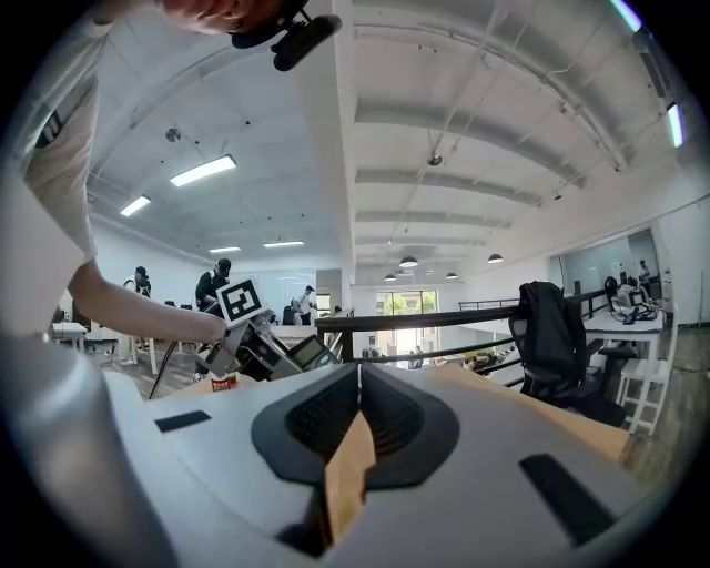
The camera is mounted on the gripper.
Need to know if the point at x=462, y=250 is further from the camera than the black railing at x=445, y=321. Yep
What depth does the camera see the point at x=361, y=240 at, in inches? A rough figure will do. Approx. 232 inches
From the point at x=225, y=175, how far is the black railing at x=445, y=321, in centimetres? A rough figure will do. Approx. 453 centimetres
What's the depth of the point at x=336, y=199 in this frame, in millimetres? Approx. 1631 millimetres
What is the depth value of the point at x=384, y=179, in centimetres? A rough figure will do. Approx. 324 centimetres
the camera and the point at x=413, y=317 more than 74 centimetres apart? Yep
